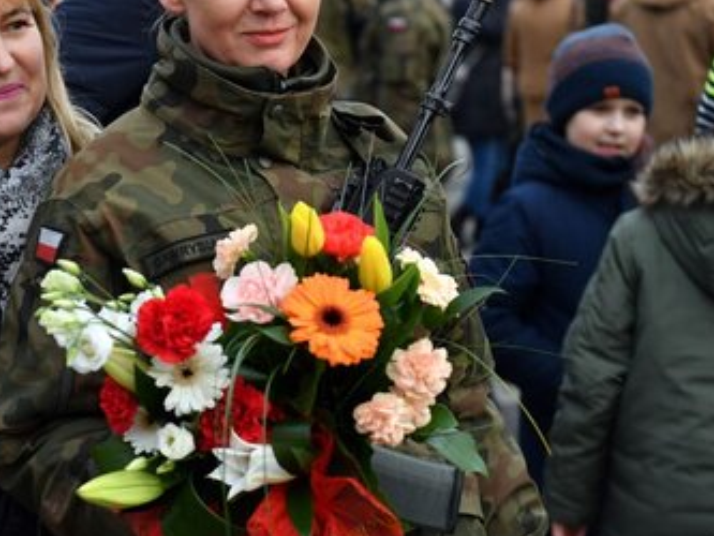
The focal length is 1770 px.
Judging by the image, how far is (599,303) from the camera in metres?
4.19

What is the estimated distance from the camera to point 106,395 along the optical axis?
2387mm

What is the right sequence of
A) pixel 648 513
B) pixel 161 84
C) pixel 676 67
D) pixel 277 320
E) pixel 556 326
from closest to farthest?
pixel 277 320 < pixel 161 84 < pixel 648 513 < pixel 556 326 < pixel 676 67

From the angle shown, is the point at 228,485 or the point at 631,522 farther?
the point at 631,522

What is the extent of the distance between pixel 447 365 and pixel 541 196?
8.34 ft

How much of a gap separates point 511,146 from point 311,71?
988 centimetres

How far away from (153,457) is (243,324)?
0.22 metres

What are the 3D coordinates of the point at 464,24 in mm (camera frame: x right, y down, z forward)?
(167, -378, 2751)

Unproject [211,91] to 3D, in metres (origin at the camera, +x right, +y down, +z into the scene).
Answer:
(-0.22, -0.27, 2.65)

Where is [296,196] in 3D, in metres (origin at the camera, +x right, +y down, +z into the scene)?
(-0.09, -0.11, 2.68)

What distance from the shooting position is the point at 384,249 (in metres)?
2.39

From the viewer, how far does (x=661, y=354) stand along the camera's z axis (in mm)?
4125

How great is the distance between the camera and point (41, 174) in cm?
294

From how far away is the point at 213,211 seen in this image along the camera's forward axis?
264 centimetres

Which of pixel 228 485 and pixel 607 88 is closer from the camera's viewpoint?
pixel 228 485

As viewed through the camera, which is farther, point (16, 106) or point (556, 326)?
point (556, 326)

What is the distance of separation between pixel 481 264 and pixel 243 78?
11.2 feet

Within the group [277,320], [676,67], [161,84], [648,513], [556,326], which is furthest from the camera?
[676,67]

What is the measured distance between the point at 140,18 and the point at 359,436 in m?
1.65

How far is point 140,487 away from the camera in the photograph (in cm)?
234

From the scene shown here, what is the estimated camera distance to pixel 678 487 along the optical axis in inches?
161

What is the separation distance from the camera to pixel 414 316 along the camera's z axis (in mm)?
2376

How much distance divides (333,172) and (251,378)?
54 cm
